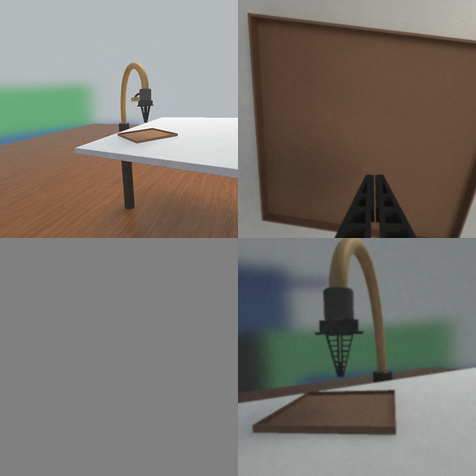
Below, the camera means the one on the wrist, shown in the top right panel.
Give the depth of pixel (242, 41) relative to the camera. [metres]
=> Approx. 0.206 metres.
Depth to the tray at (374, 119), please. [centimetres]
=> Approx. 21.1 centimetres.
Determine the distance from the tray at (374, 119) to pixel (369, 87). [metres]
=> Approx. 0.036 metres.
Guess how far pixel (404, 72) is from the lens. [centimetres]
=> Approx. 19.1 centimetres.
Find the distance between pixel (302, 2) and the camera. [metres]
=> Approx. 0.187 metres.
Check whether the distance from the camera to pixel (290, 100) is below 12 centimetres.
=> No.
